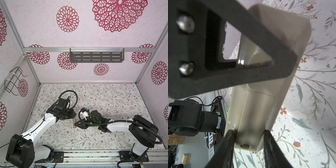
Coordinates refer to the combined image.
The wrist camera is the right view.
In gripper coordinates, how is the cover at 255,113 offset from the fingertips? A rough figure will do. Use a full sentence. Getting the fingertips onto the cover at 255,113 requires moving 1 cm to the right, 3 cm up and 0 cm back.
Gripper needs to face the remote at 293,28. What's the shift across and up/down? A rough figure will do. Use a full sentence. Centering the claw on the remote at 293,28 means moving it 3 cm to the right and 9 cm up.
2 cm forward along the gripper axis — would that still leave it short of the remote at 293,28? Nope
